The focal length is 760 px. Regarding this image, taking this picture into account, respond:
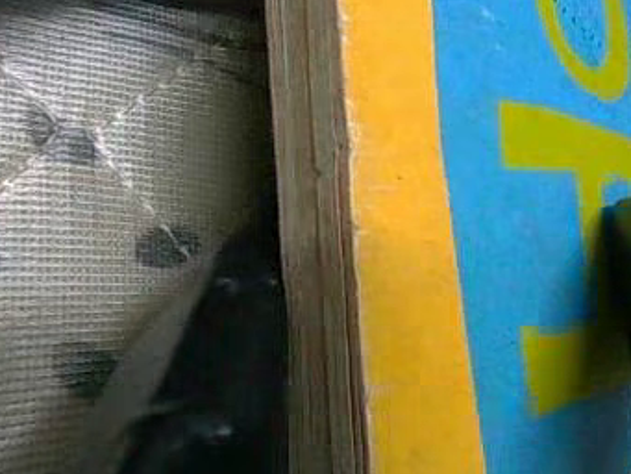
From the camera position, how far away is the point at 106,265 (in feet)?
0.322

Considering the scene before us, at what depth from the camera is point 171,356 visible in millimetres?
74

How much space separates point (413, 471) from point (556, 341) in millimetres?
28

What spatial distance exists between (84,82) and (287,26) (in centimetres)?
3.0

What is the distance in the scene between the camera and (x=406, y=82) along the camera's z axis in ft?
0.275

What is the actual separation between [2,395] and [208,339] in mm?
28

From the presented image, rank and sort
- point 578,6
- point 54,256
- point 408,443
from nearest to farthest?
point 408,443, point 54,256, point 578,6

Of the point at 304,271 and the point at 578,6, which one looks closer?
the point at 304,271

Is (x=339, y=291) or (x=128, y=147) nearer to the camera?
(x=339, y=291)

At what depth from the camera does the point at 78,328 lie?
95mm

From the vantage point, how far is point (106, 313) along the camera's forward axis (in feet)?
0.318

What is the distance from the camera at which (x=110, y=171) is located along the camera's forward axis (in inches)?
3.95

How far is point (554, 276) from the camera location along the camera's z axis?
94 mm

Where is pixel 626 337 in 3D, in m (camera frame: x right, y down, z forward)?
(0.044, 0.014, 0.102)

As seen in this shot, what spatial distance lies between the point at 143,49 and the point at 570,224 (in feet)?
0.206

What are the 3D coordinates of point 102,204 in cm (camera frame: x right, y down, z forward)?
(-2.6, -0.4, 9.9)

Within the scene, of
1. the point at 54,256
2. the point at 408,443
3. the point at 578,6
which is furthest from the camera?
the point at 578,6

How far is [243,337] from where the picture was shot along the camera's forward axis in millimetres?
76

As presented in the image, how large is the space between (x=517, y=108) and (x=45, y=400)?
6.7cm

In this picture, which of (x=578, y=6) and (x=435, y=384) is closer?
(x=435, y=384)

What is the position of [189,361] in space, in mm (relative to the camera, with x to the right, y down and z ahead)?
(-11, 11, 73)

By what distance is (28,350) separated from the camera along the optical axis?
0.092 metres
